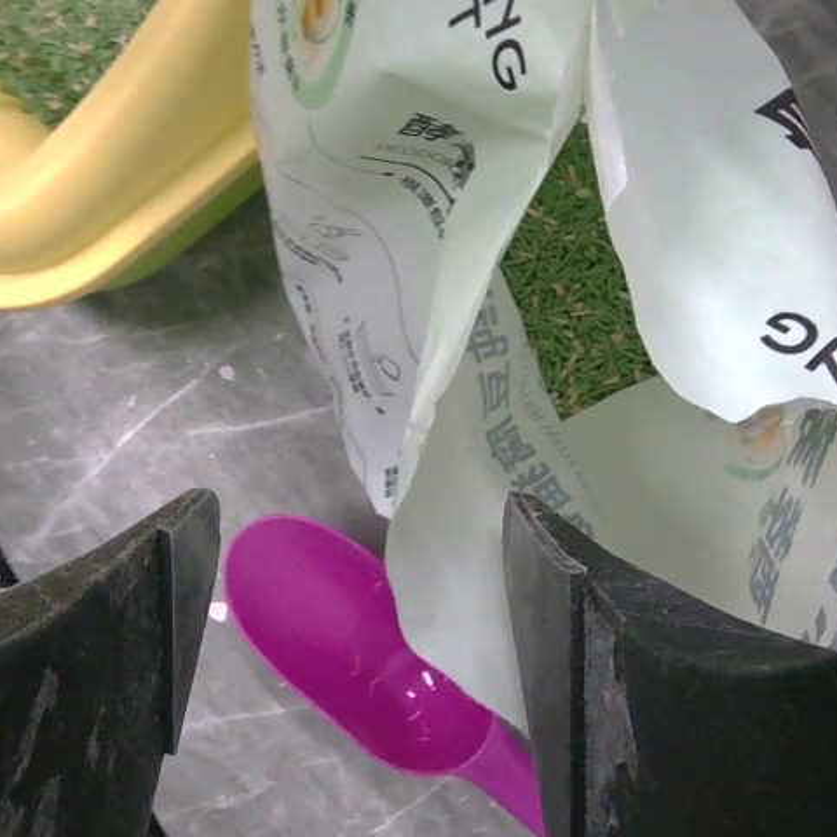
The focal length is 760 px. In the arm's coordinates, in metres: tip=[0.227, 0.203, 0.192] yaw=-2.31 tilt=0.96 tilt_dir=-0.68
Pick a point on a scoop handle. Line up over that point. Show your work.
Scoop handle: at (501, 768)
Where the gripper would land: (412, 496)
Gap right in the image ≈ 0.036 m
Gap up in the image ≈ -0.101 m
Image right, in the arm's axes = (cos(yaw), sin(yaw)) = (cos(-2.31), sin(-2.31)) = (-0.674, -0.739)
Image up, in the arm's axes = (-sin(yaw), cos(yaw)) = (0.739, -0.674)
Move = gap right * image right + gap up * image up = 0.036 * (-0.674, -0.739) + (-0.101) * (0.739, -0.674) = (-0.099, 0.041) m
Target = tip + move = (0.227, 0.203) + (-0.099, 0.041) = (0.128, 0.244) m
Length of the move = sqrt((-0.099)^2 + 0.041^2) = 0.107 m
Lined up before moving (within 0.02 m)? 0.107 >= 0.02, so no
